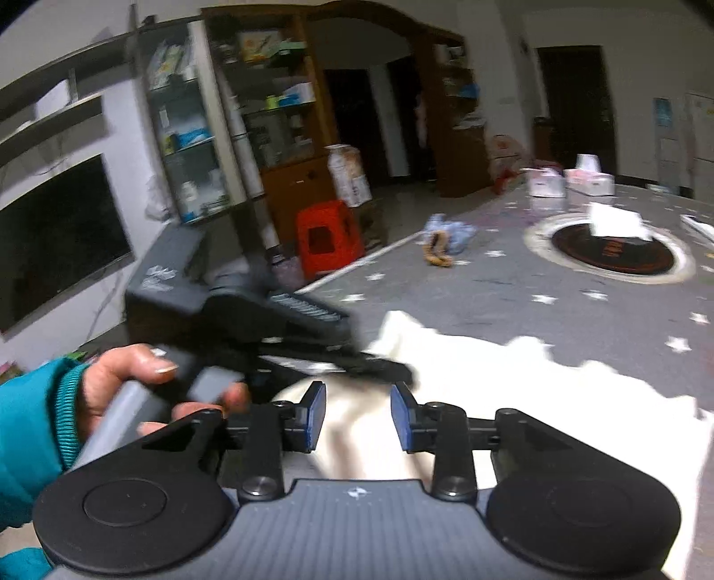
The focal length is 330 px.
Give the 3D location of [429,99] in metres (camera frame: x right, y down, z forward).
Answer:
(0.857, -2.483, 3.292)

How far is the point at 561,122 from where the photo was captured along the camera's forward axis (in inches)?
135.04

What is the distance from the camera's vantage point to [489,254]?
1.537ft

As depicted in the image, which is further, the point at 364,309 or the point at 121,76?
the point at 121,76

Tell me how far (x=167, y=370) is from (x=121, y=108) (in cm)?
212.4

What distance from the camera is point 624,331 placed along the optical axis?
250 mm

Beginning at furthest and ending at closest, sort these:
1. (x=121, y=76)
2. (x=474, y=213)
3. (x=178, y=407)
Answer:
(x=121, y=76)
(x=474, y=213)
(x=178, y=407)

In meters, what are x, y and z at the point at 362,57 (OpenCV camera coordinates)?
(0.072, -3.591, 3.743)

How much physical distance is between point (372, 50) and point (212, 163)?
11.827 feet

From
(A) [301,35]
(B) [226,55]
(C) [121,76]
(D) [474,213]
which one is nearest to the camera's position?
(D) [474,213]

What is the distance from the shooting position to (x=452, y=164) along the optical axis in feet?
11.674

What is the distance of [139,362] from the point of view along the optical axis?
0.148m

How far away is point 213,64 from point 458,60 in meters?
3.308

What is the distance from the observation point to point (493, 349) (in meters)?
0.252

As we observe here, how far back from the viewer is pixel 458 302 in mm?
372

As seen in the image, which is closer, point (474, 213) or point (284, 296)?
point (284, 296)

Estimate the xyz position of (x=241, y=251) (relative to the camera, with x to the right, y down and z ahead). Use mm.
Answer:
(-733, -366, 1992)

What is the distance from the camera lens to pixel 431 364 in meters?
0.256

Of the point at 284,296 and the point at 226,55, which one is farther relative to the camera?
the point at 226,55

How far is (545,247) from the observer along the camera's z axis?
0.460m

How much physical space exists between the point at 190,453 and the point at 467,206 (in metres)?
3.615

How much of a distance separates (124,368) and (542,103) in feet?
17.236

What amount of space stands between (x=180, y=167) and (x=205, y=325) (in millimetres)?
1680
